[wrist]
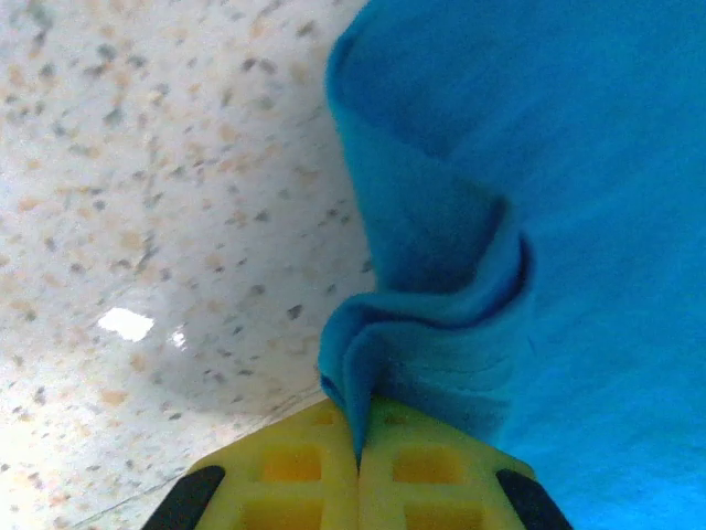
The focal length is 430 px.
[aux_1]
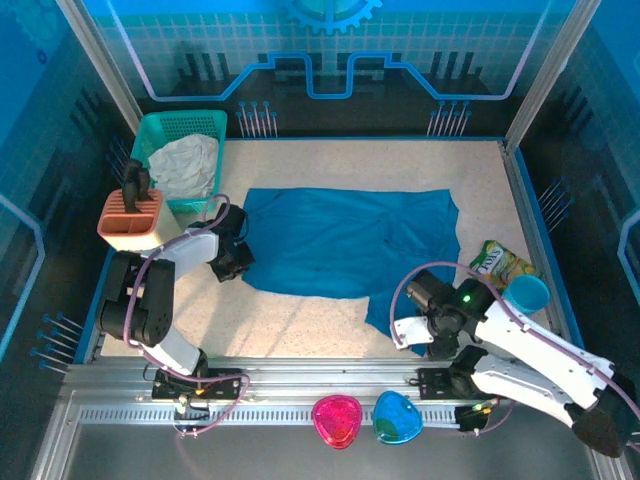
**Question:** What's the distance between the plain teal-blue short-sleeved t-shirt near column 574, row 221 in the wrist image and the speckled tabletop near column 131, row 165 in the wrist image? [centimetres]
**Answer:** 8.5

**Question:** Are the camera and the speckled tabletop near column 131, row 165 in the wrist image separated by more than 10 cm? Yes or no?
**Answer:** No

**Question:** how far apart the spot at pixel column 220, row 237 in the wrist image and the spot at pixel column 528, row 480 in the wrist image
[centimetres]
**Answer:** 6.6

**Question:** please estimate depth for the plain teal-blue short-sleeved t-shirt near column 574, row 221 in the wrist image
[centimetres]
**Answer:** 8.6

